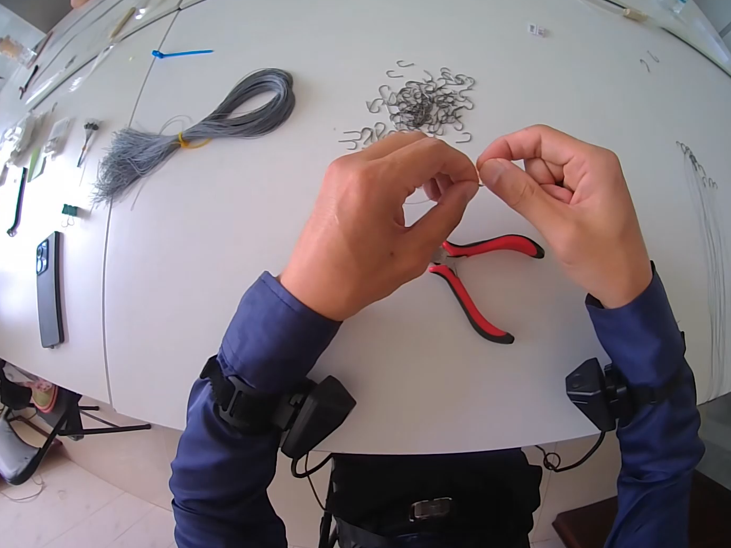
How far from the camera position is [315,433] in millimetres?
208

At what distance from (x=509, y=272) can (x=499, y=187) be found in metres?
0.09

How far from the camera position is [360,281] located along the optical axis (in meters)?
0.17

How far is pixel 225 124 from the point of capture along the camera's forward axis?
272mm

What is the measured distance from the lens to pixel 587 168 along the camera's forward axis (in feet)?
0.45

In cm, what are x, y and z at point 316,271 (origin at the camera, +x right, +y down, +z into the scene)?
(-2.6, -0.1, 17.0)

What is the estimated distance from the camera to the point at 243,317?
0.19 m

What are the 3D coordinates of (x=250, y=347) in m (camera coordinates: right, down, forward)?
(-0.069, 0.043, 0.182)

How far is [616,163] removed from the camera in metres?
0.13

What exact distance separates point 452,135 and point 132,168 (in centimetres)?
34.2

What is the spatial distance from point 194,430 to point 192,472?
1.34 inches

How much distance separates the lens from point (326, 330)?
0.644 feet

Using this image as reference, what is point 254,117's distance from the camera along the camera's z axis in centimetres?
27.1

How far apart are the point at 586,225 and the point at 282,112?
26.4cm

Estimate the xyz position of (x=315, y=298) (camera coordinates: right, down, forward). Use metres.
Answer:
(-0.027, 0.013, 0.174)

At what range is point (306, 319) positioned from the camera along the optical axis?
7.04 inches

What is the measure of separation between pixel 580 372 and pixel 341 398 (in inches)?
6.98
